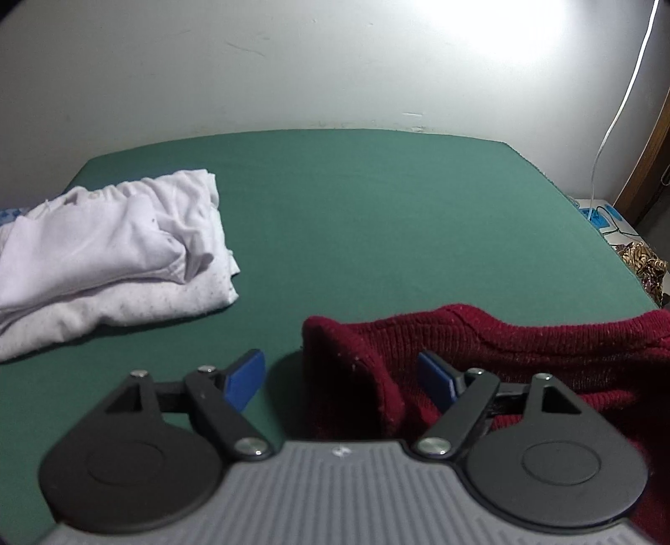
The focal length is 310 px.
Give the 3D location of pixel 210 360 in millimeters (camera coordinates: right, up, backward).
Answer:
(-84, -51, -184)

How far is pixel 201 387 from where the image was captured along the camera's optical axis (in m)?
0.085

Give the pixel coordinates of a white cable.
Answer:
(620, 109)

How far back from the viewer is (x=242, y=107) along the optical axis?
0.385m

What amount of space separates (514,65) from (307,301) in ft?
1.961

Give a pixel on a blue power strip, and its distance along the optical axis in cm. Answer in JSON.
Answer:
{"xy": [603, 216], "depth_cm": 75.6}

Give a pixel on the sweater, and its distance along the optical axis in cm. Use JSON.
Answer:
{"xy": [503, 348], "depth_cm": 16.2}

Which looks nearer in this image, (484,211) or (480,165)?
(484,211)

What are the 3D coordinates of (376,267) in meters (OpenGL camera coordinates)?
(0.029, 0.011, -0.262)

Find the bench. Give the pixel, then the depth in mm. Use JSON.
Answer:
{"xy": [377, 218], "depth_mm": 307}

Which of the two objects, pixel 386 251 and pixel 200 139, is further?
pixel 200 139

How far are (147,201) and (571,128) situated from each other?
2.990ft

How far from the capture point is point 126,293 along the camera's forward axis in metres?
0.176

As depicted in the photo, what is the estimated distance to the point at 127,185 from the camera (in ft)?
0.693

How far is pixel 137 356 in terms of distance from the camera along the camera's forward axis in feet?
0.566

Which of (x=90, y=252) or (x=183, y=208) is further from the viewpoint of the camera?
(x=183, y=208)

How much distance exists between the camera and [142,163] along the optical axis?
32.9cm

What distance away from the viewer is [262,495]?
0.047m

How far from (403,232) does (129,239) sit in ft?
0.787

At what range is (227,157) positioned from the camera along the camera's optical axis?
35.5 centimetres

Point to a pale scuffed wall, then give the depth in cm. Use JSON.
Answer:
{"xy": [251, 63], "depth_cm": 34.0}

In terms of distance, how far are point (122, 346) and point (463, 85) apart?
0.607m
